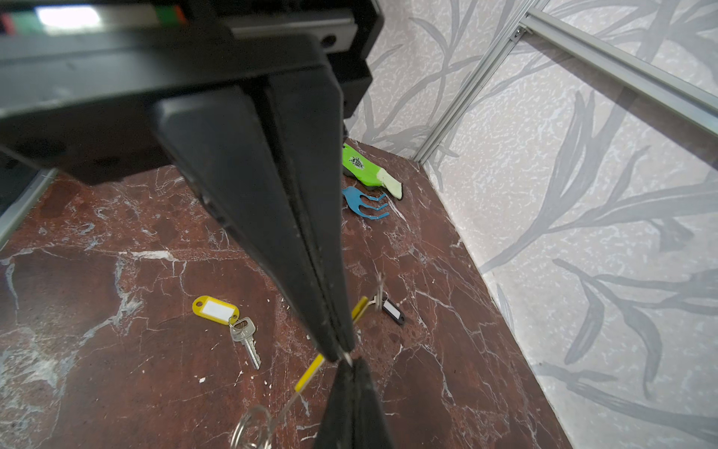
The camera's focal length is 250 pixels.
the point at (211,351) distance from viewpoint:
26 cm.
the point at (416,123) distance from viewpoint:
76 cm.
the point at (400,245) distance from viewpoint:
50 cm.
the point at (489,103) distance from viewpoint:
65 cm.
